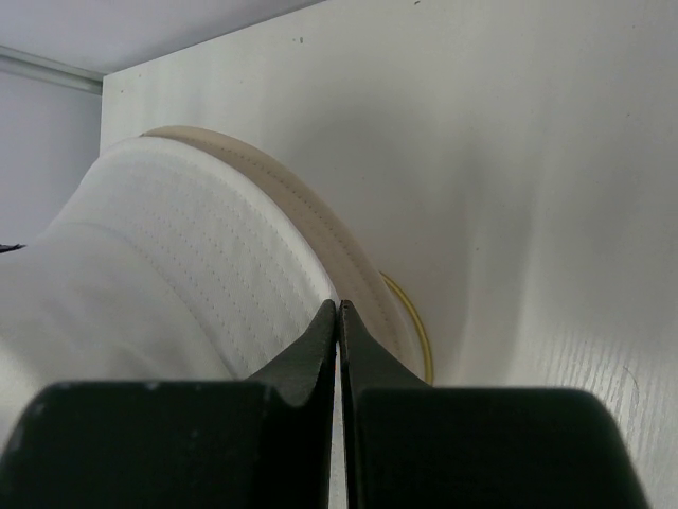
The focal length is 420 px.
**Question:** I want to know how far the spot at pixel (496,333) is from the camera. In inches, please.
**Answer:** Approx. 9 inches.

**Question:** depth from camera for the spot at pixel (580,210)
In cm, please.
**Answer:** Approx. 21 centimetres.

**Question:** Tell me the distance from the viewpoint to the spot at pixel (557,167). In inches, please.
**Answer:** Approx. 8 inches.

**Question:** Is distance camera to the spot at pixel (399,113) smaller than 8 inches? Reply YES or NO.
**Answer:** NO.

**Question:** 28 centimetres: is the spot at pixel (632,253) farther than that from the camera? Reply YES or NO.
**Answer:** NO.

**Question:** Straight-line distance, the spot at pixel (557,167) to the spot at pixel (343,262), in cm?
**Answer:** Approx. 14 centimetres.

